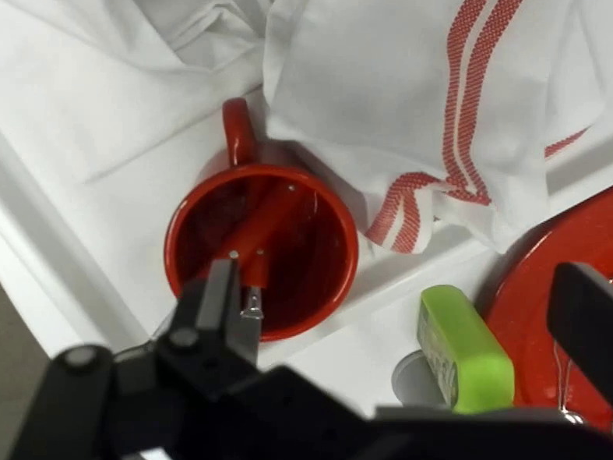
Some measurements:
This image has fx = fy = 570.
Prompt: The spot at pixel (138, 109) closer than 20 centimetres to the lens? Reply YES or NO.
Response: NO

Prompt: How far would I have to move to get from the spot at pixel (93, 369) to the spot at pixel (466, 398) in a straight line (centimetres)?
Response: 23.7 centimetres

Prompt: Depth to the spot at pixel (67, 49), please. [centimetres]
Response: 29.3 centimetres

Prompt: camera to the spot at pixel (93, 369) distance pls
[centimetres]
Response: 10.2 centimetres

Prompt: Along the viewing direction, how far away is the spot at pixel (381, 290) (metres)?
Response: 0.337 metres

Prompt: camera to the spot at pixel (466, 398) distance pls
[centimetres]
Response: 29.7 centimetres

